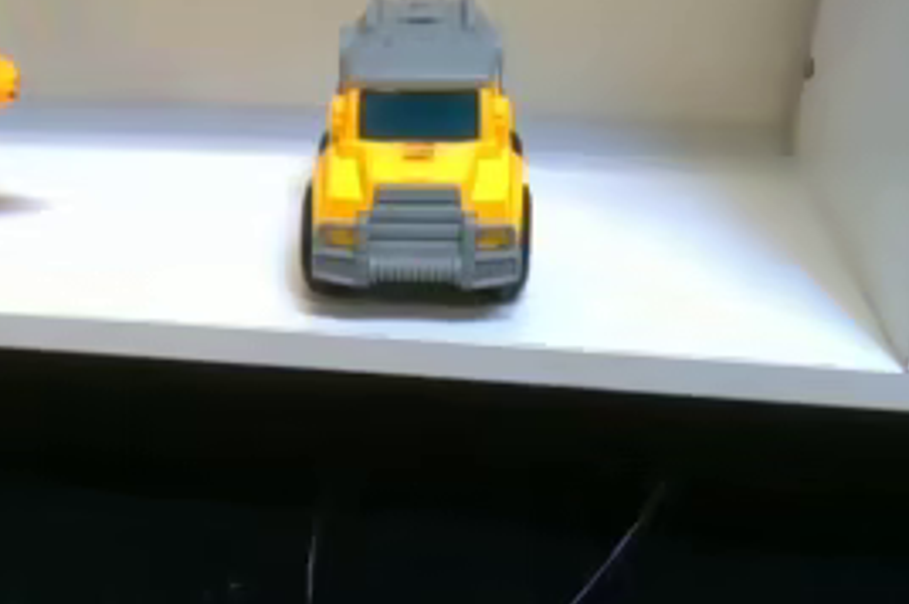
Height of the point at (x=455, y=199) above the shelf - 38 mm
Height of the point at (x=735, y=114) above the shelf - 0 mm
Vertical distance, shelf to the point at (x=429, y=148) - 46 mm
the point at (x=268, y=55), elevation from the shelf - 21 mm
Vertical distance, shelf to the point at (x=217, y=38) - 28 mm
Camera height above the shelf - 144 mm
